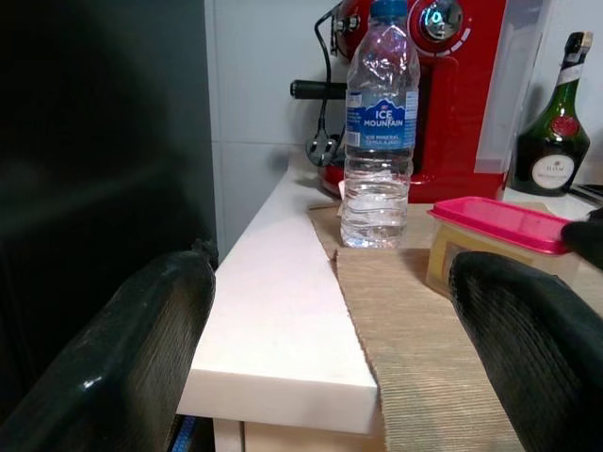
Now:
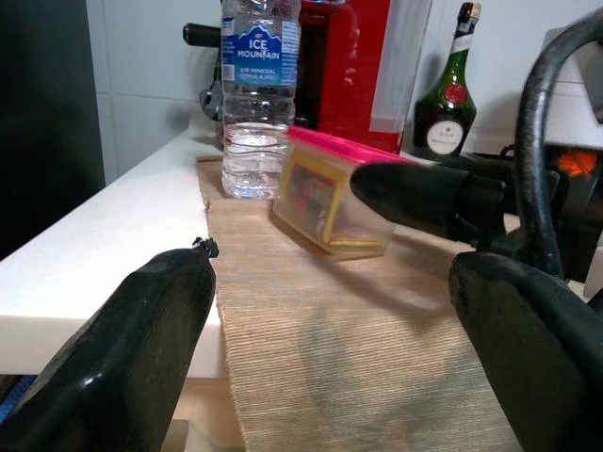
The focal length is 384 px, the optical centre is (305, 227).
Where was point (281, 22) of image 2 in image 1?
[405, 93]
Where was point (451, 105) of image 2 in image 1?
[560, 139]
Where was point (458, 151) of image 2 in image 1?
[568, 184]
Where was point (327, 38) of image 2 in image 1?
[431, 87]
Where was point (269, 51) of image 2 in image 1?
[394, 119]
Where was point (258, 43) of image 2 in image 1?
[384, 114]
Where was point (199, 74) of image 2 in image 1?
[298, 119]
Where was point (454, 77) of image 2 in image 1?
[562, 110]
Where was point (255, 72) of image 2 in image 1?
[380, 139]
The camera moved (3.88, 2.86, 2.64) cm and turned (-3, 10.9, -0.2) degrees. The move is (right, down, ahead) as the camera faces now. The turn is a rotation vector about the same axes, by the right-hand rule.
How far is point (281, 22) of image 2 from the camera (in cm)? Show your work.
Same point in image 1: (405, 93)
Lens distortion: small
Corrected for the turn = (405, 93) rotated by (3, -10.9, 0.2) degrees = (331, 75)
Disparity in y = 75 - 22 = 53 px
Pixels from centre = 75 - 227 = -152 px
Depth = (focal length * move down - pixels from centre * move ahead) / disparity = (384 * 2.86 - (-152) * 2.64) / 53 = (1098.24 - (-401.28)) / 53 = 1499.52 / 53 = 28.3 cm
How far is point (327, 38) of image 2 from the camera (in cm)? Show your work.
Same point in image 1: (431, 87)
Lens distortion: small
Corrected for the turn = (431, 87) rotated by (3, -10.9, 0.2) degrees = (356, 71)
Disparity in y = 71 - 38 = 33 px
Pixels from centre = 71 - 227 = -156 px
Depth = (focal length * move down - pixels from centre * move ahead) / disparity = (384 * 2.86 - (-156) * 2.64) / 33 = (1098.24 - (-411.84)) / 33 = 1510.08 / 33 = 45.8 cm
